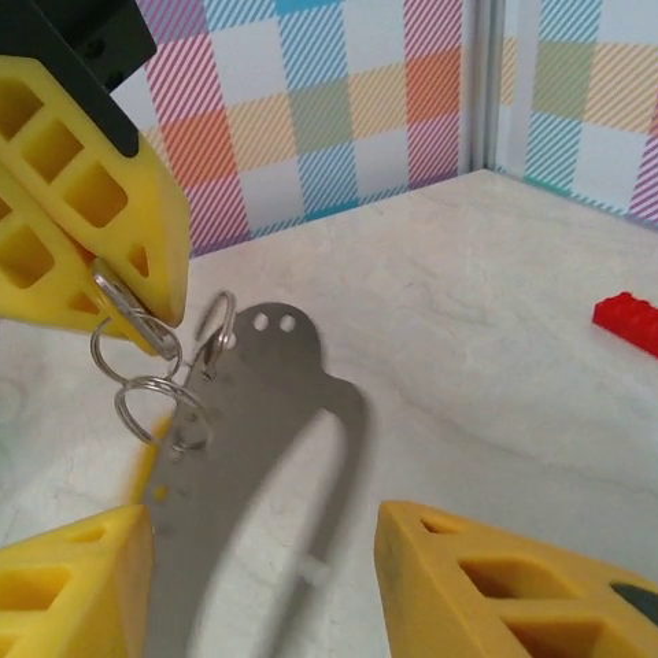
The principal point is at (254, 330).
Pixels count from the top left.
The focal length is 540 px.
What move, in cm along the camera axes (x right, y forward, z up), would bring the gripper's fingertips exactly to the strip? [1.6, 36.6, -2.2]
